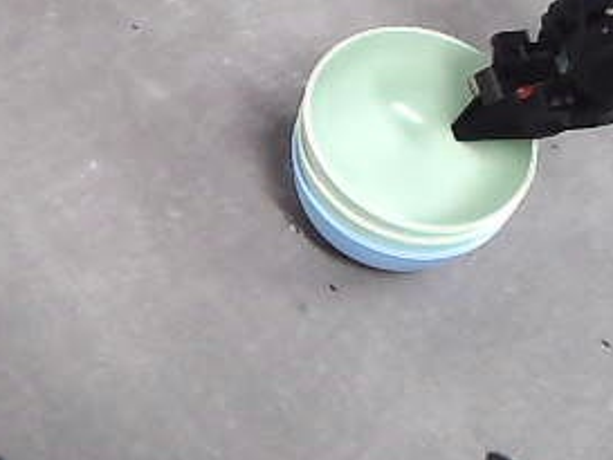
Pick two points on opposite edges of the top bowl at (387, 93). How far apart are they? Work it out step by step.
Actual size ≈ 14.0 cm
Edge pixels: (355, 34), (469, 230)
Size in the image = sqrt((469 - 355)^2 + (230 - 34)^2) = 227 px
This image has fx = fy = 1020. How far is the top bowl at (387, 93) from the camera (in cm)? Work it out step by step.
Depth = focal length * actual size / size in the image = 1020 * 14.0 / 227 = 62.9 cm
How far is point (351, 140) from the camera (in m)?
0.616
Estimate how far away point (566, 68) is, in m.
0.547
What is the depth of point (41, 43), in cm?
70.4
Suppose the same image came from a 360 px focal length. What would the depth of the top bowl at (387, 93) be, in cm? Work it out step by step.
Depth = focal length * actual size / size in the image = 360 * 14.0 / 227 = 22.2 cm
